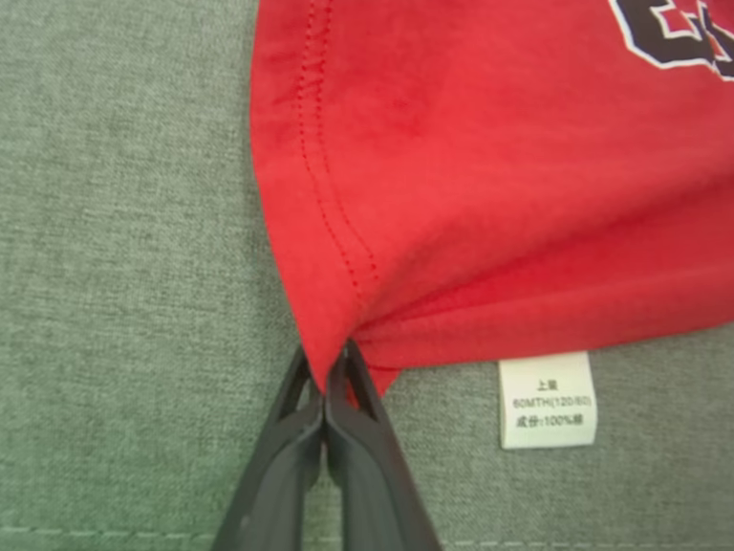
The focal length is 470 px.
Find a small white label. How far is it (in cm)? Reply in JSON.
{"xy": [550, 405], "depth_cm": 11.2}
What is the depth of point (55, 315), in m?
0.10
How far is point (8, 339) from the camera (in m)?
0.09
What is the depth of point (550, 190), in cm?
12.0
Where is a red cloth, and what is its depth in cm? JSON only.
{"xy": [571, 167], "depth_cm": 12.7}
